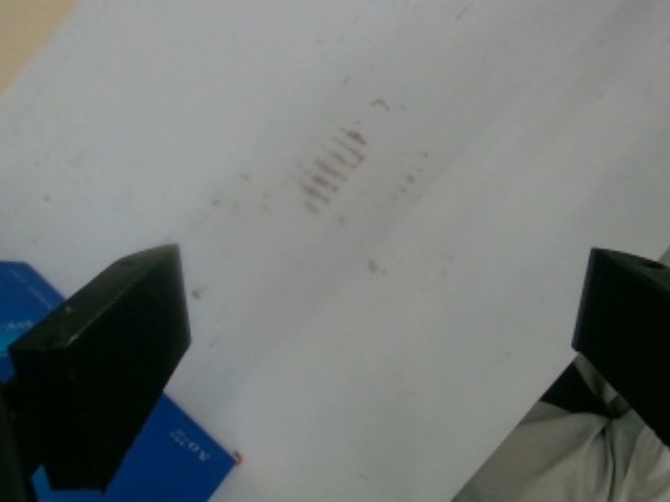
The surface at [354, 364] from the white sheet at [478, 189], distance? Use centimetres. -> about 16.7 cm
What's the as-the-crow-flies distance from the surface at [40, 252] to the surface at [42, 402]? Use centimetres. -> about 37.9 cm
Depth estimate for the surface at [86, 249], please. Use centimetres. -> about 37.9 cm
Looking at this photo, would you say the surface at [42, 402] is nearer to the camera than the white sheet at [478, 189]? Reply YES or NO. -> YES
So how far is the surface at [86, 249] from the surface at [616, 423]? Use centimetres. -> about 56.2 cm
